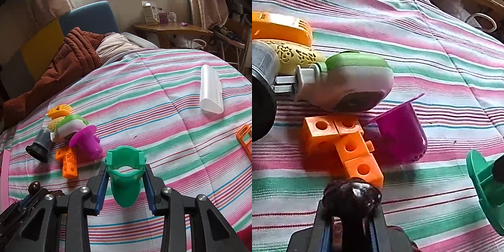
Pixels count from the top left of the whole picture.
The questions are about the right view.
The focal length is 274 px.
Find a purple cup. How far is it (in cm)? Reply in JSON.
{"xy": [400, 131], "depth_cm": 20.1}
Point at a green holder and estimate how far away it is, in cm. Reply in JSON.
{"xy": [489, 194], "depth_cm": 17.5}
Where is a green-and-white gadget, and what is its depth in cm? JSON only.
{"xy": [351, 83], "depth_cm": 19.3}
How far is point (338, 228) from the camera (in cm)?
10.4
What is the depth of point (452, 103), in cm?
30.3
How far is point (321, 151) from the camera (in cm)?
19.1
